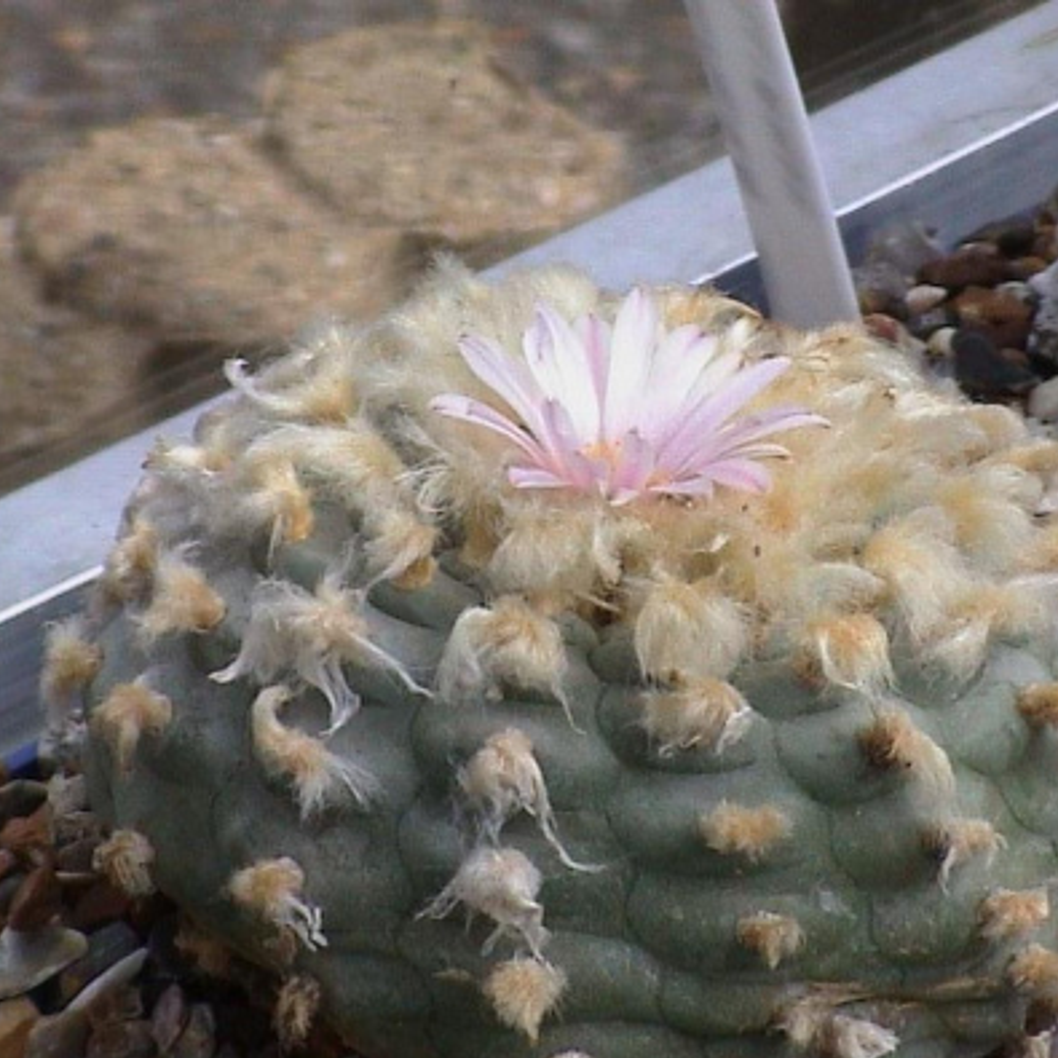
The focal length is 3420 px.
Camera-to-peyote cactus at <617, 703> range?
about 9.4 inches
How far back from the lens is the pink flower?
about 9.8 inches
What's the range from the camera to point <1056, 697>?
about 9.6 inches
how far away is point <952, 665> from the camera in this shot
about 9.5 inches
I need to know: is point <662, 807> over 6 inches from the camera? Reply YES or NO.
YES
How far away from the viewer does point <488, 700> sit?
about 9.4 inches
